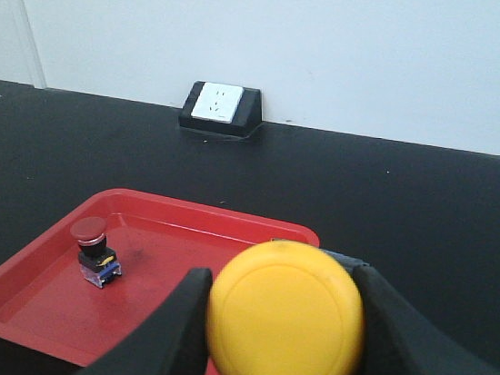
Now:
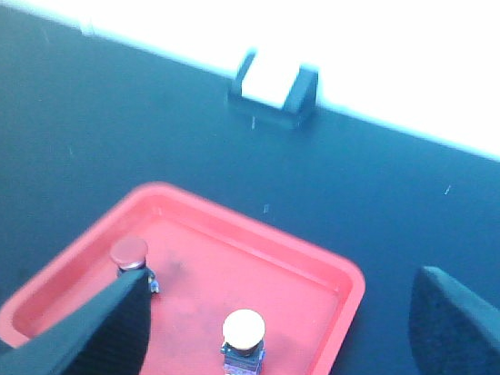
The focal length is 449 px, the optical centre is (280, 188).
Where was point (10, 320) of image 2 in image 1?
out of view
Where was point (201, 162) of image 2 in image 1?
[157, 173]
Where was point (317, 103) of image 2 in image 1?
[263, 117]
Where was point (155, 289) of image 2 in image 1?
[118, 271]
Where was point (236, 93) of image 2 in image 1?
[187, 117]
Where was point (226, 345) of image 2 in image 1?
hidden
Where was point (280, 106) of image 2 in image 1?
[228, 122]
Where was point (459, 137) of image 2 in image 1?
[394, 130]
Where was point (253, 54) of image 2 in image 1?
[199, 81]
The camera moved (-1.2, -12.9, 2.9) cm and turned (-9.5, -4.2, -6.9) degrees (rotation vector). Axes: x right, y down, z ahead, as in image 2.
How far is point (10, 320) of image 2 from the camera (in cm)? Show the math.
Same point in image 1: out of view, so can't triangulate
Depth ≈ 45.7 cm
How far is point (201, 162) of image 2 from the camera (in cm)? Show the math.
Same point in image 1: (157, 173)
Lens distortion: small
Without the rotation = (157, 173) rotated by (9.5, 4.2, 6.9) degrees = (197, 85)
Disparity in y = 85 − 162 = -77 px
Pixels from centre = 85 − 188 = -103 px
Depth = (focal length × move down − pixels from centre × move ahead) ÷ disparity = (449 × (-12.9) − (-103) × 2.9) ÷ (-77) = (-5792.1 − (-298.7)) ÷ (-77) = -5493.4 ÷ (-77) = 71.3 cm
